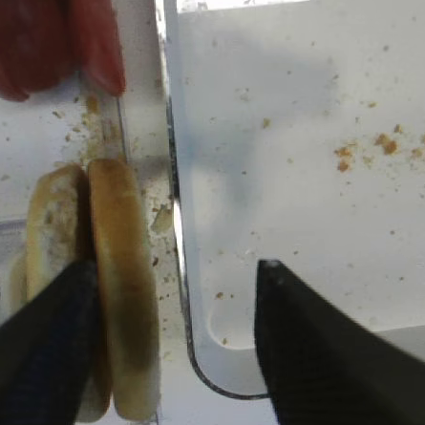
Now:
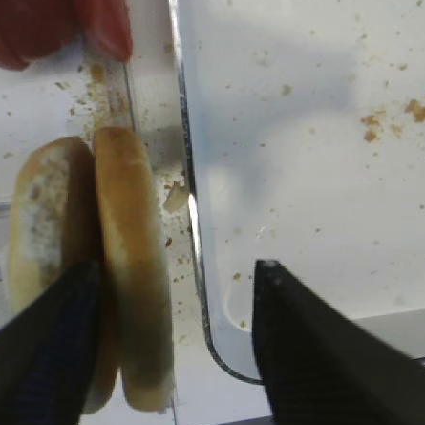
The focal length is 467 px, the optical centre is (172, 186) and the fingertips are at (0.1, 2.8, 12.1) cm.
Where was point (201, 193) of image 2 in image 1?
[187, 216]
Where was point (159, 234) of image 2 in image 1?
[147, 252]
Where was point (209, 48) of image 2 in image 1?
[196, 85]
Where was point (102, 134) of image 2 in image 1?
[98, 165]
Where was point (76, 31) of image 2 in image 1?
[74, 68]
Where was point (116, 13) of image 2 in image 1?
[111, 55]
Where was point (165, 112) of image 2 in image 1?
[154, 140]
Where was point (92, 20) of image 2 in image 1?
[88, 59]
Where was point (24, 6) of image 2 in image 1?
[28, 46]
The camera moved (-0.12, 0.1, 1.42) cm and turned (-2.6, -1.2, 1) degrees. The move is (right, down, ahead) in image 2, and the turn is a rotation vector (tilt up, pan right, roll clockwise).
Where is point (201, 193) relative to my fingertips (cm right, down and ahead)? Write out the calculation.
In image 1: (187, 216)
Lens distortion: small
Without the rotation = (187, 216) rotated by (2.6, 1.2, -1) degrees = (197, 194)
Disparity in x = 197 - 201 = -4 px, too small to triangulate
Depth by eye ≈ 20.6 cm
Right of the camera = (x - centre x) × depth / focal length = (201 - 172) × 20.6 / 467 = 1.3 cm
Down from the camera = (y - centre y) × depth / focal length = (193 - 186) × 20.6 / 467 = 0.3 cm
From the fingertips = (right, down, depth) - fingertips = (1.3, 0.3, 20.6) - (0.1, 2.8, 12.1) = (1.2, -2.5, 8.5) cm
Between the fingers? no
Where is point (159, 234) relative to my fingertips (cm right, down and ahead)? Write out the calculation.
In image 1: (147, 252)
Lens distortion: small
Without the rotation = (147, 252) rotated by (2.6, 1.2, -1) degrees = (158, 231)
Disparity in y = 231 - 234 = -3 px, too small to triangulate
Depth by eye ≈ 11.8 cm
Right of the camera = (x - centre x) × depth / focal length = (159 - 172) × 11.8 / 467 = -0.3 cm
Down from the camera = (y - centre y) × depth / focal length = (234 - 186) × 11.8 / 467 = 1.2 cm
From the fingertips = (right, down, depth) - fingertips = (-0.3, 1.2, 11.8) - (0.1, 2.8, 12.1) = (-0.4, -1.6, -0.3) cm
Between the fingers? maybe
